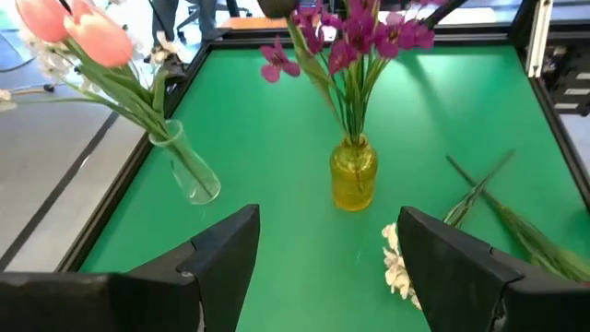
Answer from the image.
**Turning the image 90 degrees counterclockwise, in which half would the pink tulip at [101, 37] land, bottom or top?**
bottom

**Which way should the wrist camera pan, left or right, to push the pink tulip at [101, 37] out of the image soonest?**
right

